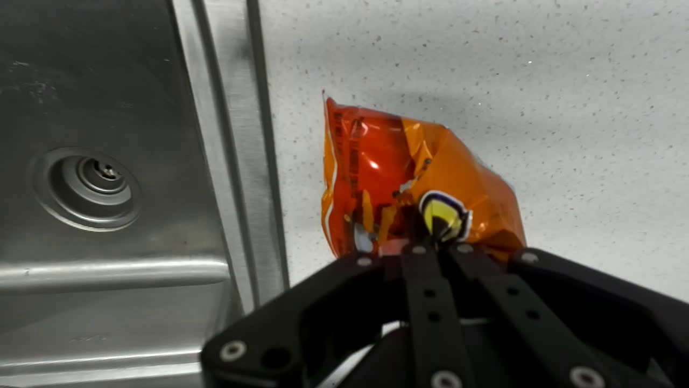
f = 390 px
Ranking the sink at column 237, row 81 and pixel column 500, row 217 by depth, the farther comes out as the sink at column 237, row 81.
From the viewpoint of this photo, pixel column 498, row 275 is 10.7 cm away.
Pixel column 278, row 97 and the sink at column 237, row 81 sit about 2.9 cm from each other.
Looking at pixel column 70, row 125 and pixel column 423, row 262, what sits nearer the lens is pixel column 423, row 262.
Weighing pixel column 103, row 171 against pixel column 278, row 97 for camera distance, the nearer is pixel column 278, row 97.
